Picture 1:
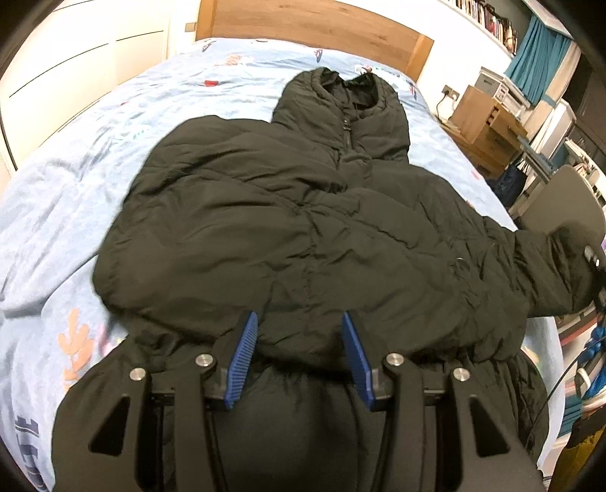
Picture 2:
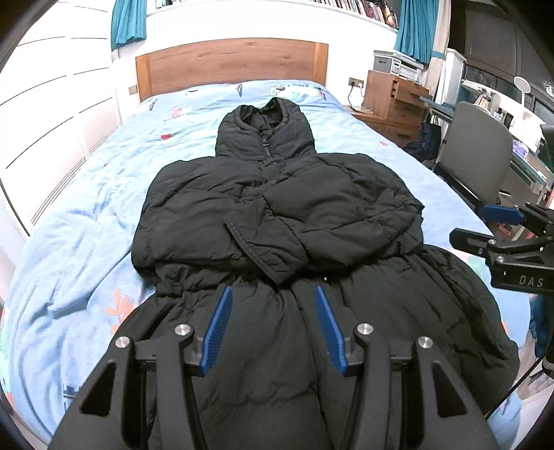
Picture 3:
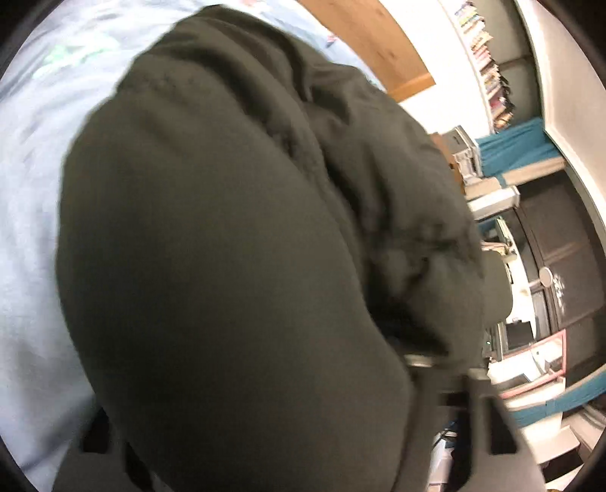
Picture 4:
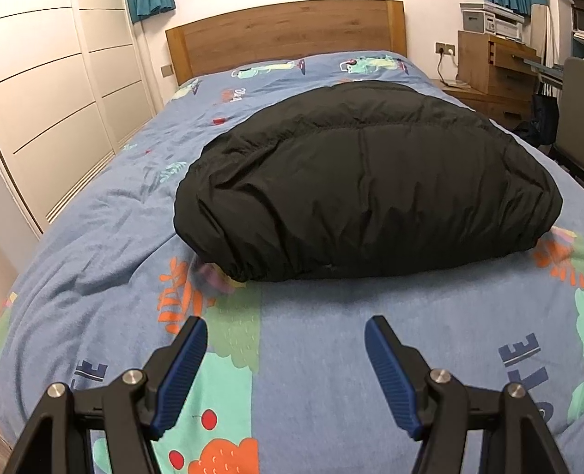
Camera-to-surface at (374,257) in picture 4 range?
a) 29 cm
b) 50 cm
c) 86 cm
a) 29 cm
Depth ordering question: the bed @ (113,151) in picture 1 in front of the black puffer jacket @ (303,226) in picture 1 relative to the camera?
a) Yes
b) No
b) No
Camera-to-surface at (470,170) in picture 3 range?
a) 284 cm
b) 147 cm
b) 147 cm
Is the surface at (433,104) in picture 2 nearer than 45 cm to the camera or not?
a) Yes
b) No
b) No
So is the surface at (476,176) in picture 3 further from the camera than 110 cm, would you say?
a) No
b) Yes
b) Yes
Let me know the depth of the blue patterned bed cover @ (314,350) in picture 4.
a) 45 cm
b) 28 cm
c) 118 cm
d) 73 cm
b) 28 cm
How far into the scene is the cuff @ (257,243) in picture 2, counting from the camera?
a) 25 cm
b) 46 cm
a) 25 cm
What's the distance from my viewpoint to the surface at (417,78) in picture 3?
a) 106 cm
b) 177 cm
a) 106 cm
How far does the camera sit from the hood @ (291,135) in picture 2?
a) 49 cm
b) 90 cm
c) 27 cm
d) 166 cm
a) 49 cm
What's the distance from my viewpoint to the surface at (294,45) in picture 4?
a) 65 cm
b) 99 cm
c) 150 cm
c) 150 cm
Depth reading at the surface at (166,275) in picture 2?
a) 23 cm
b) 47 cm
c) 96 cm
a) 23 cm
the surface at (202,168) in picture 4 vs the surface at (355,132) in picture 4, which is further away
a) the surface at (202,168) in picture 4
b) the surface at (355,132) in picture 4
a) the surface at (202,168) in picture 4
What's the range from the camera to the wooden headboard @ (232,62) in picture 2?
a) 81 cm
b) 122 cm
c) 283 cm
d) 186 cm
b) 122 cm
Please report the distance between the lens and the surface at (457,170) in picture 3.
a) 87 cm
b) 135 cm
b) 135 cm
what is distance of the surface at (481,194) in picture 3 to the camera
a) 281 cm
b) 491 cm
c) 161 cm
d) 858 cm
c) 161 cm
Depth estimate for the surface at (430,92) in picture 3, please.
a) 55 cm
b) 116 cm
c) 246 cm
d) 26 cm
b) 116 cm
